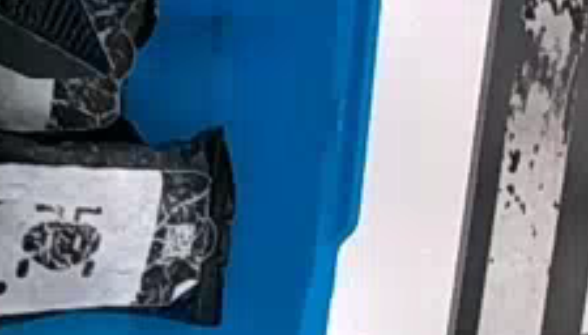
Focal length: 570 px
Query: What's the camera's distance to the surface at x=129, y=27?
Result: about 207 mm
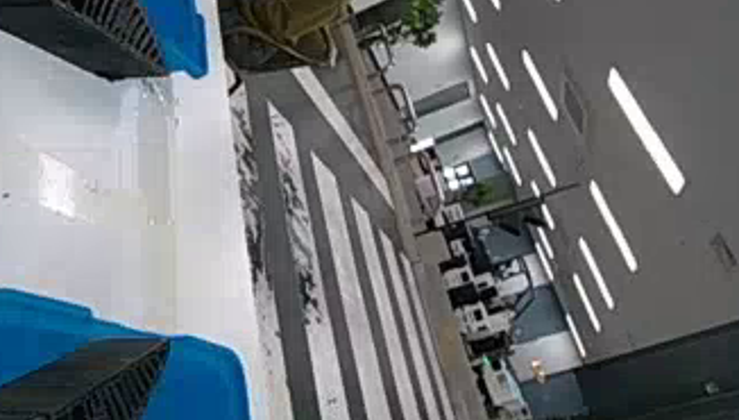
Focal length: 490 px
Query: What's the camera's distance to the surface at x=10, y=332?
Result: about 239 mm
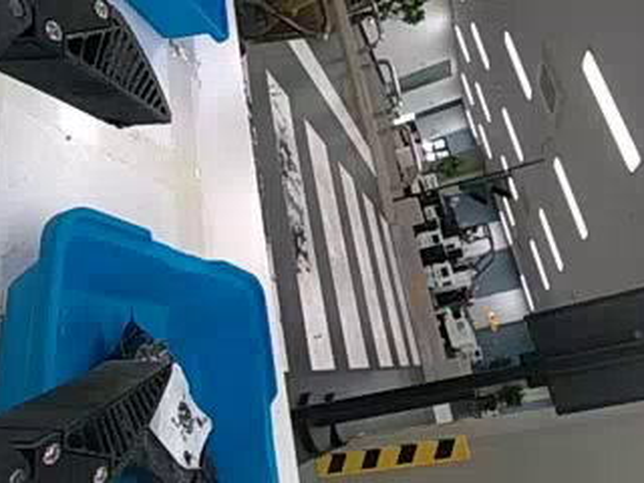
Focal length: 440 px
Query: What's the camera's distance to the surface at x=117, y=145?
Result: about 423 mm
